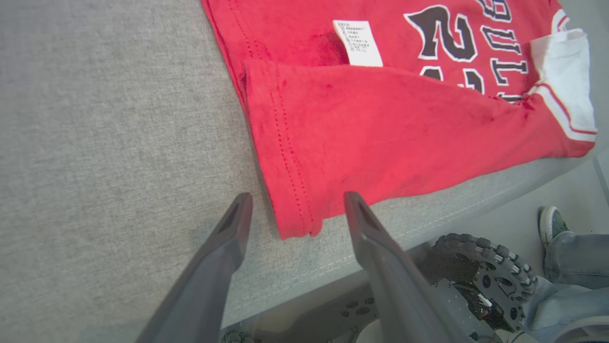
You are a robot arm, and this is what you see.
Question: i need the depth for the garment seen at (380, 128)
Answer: about 150mm

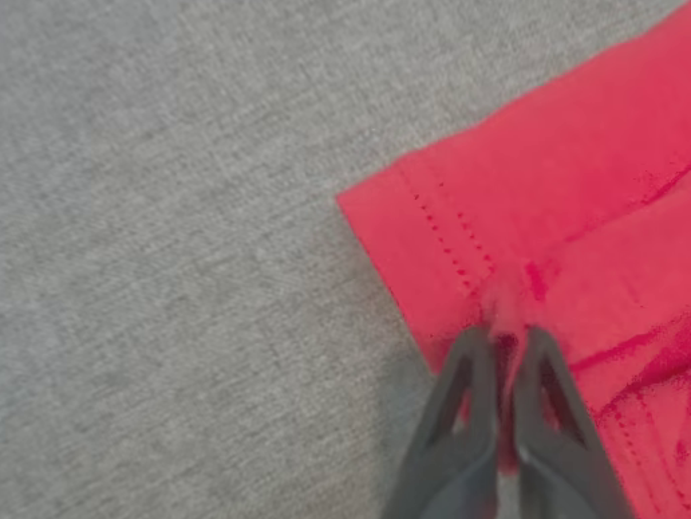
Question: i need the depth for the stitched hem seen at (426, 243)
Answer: about 121mm

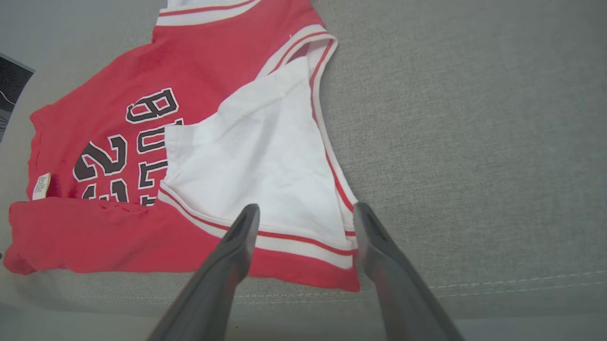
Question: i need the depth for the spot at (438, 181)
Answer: about 140mm

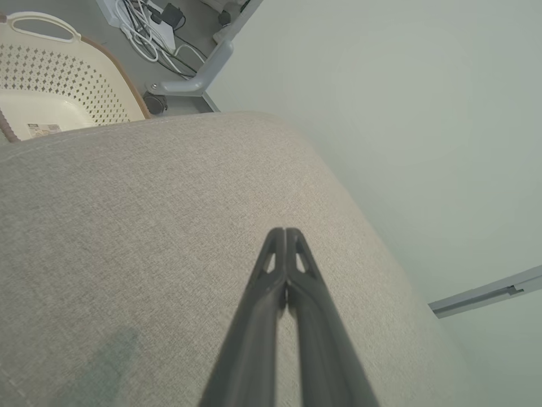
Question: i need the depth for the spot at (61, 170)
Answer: about 206mm

